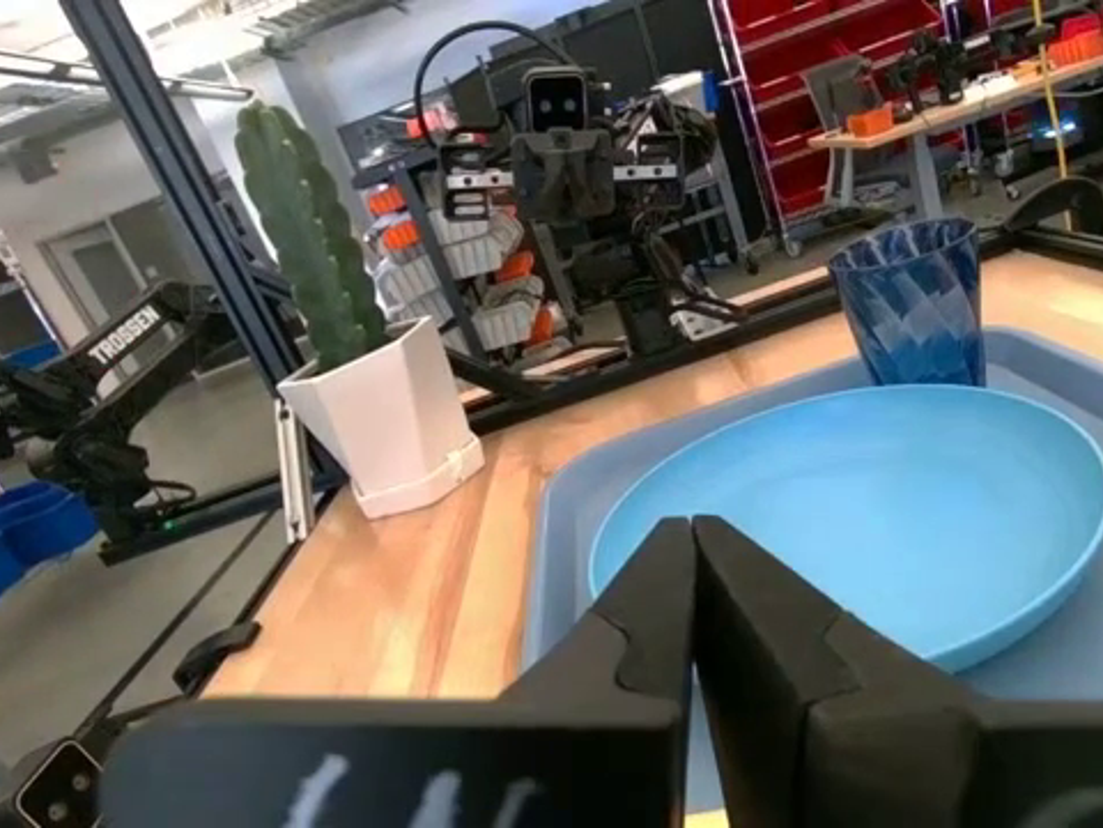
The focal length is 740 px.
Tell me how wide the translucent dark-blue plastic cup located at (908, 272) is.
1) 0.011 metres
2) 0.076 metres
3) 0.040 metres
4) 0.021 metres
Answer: 2
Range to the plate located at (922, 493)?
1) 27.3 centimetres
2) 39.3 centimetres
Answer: 2
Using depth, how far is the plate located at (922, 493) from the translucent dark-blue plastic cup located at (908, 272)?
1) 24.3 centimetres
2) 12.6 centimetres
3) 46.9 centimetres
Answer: 2
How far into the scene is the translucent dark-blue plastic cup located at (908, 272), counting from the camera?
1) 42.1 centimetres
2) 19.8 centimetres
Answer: 1
